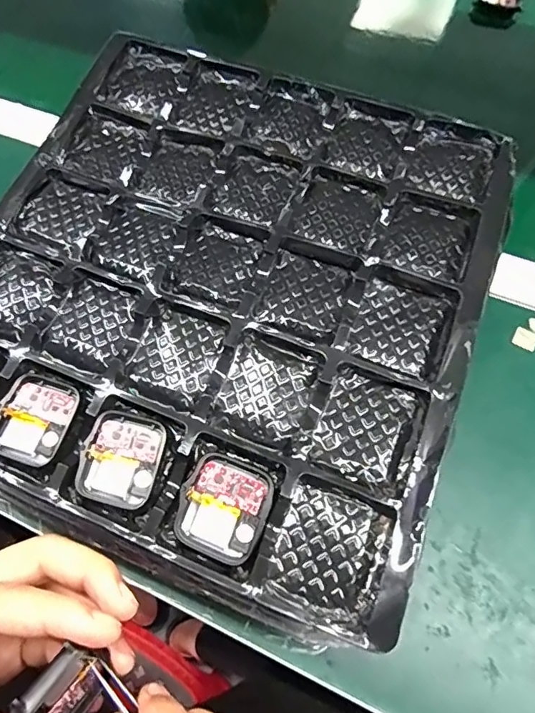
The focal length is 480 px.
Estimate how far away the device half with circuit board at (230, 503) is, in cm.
21.7
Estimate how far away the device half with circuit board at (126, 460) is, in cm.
22.9
